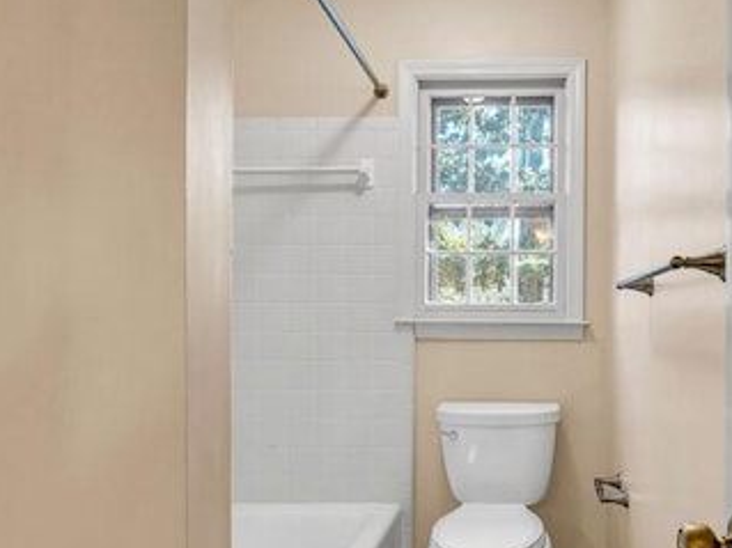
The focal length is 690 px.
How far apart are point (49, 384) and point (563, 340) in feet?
6.21

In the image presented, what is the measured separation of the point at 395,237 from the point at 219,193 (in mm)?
1614

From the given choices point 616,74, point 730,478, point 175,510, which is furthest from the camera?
point 616,74

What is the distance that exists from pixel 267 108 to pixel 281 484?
4.60ft

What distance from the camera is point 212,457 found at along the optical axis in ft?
3.09

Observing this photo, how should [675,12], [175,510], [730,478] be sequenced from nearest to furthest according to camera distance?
[730,478] → [175,510] → [675,12]

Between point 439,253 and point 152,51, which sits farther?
point 439,253

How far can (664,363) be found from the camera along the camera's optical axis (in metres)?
1.34

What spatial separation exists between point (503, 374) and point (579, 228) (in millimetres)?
611

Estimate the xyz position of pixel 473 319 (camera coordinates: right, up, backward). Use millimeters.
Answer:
(407, -173, -2501)

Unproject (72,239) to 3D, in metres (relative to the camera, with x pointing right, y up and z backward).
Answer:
(-0.36, 0.04, -0.93)

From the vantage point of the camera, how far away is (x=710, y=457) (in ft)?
3.14

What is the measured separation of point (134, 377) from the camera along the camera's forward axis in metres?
0.90

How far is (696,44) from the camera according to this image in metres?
1.13

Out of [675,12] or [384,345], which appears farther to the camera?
[384,345]

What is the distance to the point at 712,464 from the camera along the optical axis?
3.09ft

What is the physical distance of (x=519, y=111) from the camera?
264cm

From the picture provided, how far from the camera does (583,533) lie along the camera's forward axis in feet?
7.76

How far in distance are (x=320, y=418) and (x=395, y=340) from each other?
41 centimetres

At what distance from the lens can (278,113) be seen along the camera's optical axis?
2693 mm

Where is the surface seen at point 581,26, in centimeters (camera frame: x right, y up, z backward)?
(80, 91, -251)

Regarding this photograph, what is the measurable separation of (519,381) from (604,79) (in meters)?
1.16
